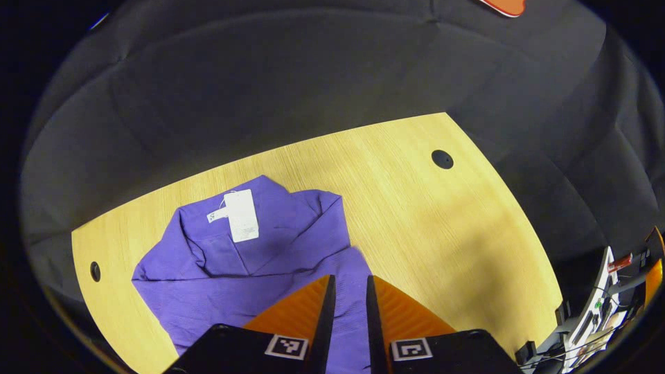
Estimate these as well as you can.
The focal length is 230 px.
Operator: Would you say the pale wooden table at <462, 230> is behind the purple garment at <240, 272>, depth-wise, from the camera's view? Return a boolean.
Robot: True
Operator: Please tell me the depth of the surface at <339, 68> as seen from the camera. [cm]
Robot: Looks like 27.6 cm.
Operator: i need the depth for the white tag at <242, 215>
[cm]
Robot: Roughly 35.7 cm.
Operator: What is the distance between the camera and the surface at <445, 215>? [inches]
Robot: About 15.2 in from the camera.
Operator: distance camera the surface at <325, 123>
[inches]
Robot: About 16.4 in from the camera.
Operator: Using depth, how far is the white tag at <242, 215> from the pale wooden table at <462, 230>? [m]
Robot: They're about 0.412 m apart.
